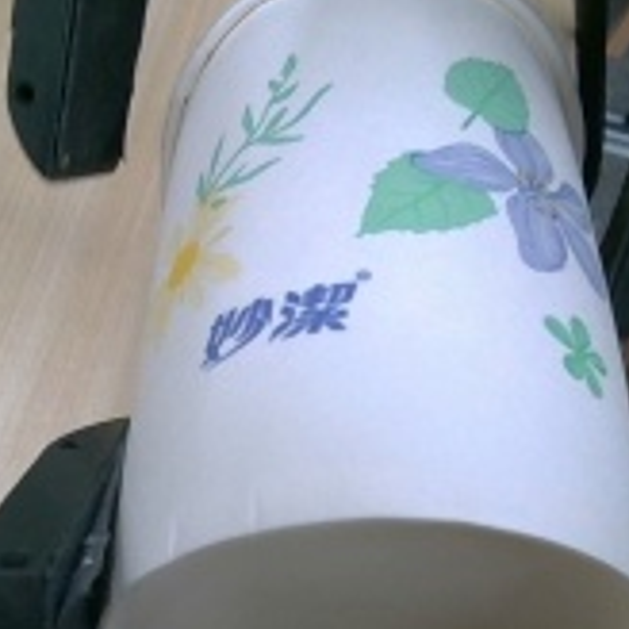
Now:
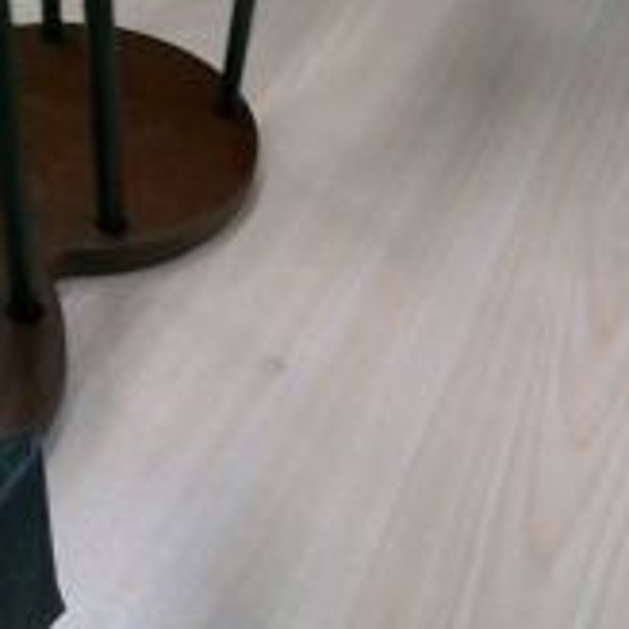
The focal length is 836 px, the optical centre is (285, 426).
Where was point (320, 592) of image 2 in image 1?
out of view
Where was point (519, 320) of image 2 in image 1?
hidden
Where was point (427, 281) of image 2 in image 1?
[129, 283]
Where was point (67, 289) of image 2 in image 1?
out of view
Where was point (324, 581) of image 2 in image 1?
out of view
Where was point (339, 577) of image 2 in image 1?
out of view
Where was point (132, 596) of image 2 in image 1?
out of view
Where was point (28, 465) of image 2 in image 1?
on the gripper
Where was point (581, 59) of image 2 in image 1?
out of view
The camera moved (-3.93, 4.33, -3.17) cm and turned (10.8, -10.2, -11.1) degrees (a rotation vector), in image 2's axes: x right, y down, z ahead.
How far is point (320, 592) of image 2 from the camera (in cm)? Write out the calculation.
In image 1: out of view, so can't triangulate
Depth by eye: about 18.3 cm
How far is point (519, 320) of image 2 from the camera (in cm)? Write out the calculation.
In image 1: hidden, so can't triangulate
Depth by eye: about 24.2 cm
